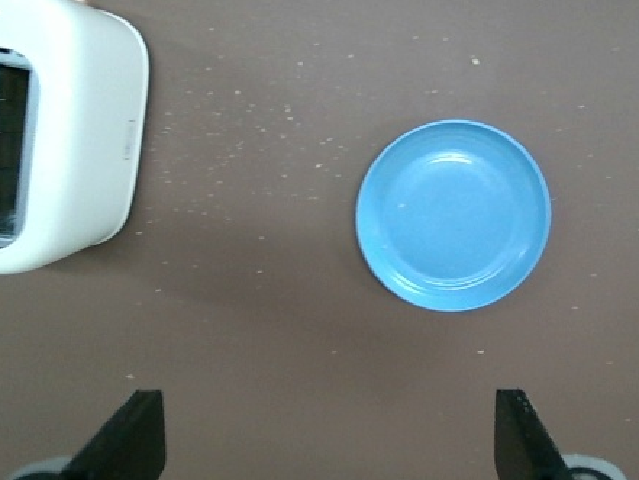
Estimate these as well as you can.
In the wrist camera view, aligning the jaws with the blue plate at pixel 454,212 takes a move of 10.0 centimeters right and 0.0 centimeters up.
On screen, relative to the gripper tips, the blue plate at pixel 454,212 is higher.
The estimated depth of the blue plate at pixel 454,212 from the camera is 58.9 centimeters.
